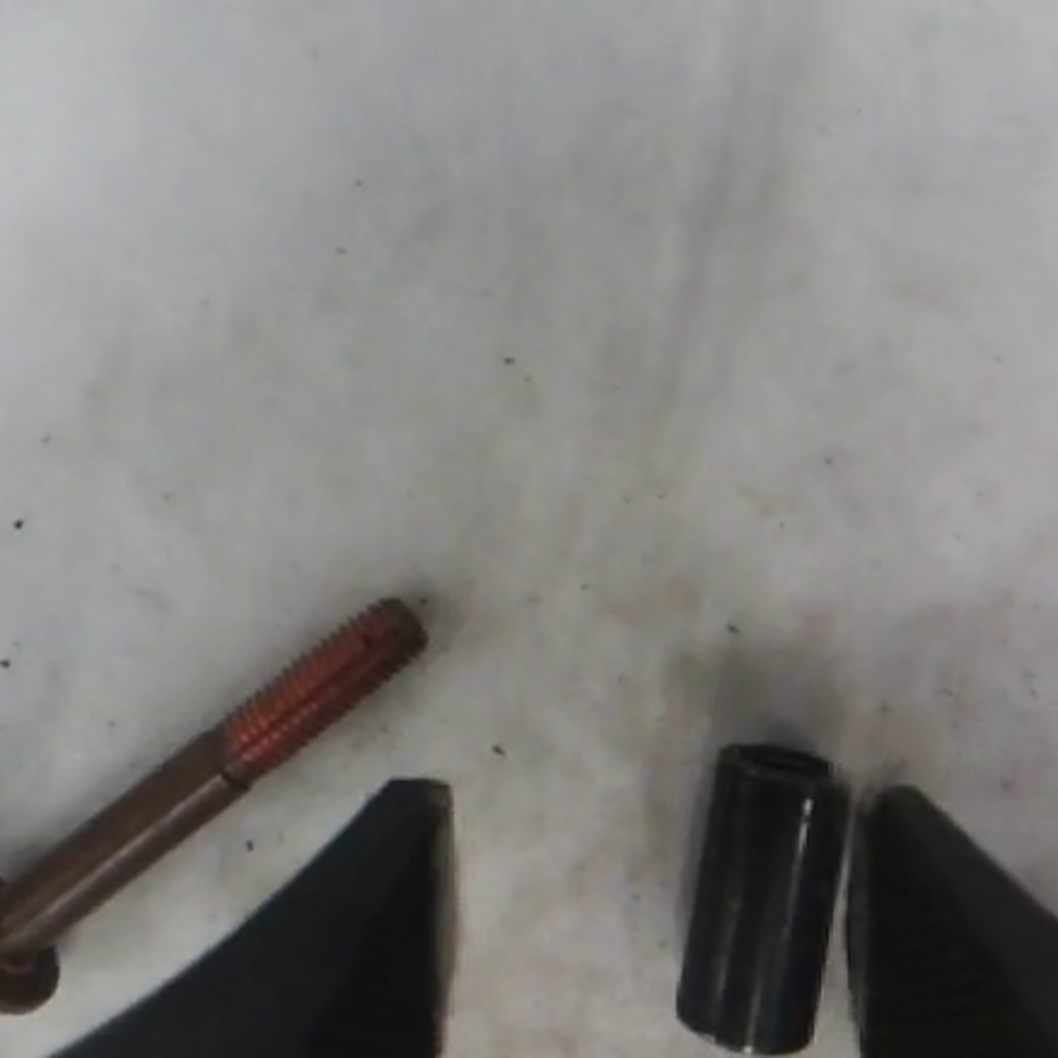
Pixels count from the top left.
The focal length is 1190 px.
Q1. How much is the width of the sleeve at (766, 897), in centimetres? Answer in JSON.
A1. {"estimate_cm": 1.8}

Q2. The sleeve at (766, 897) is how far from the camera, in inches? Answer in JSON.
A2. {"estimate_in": 5.9}

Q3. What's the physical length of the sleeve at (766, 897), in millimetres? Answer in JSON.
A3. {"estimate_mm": 37}

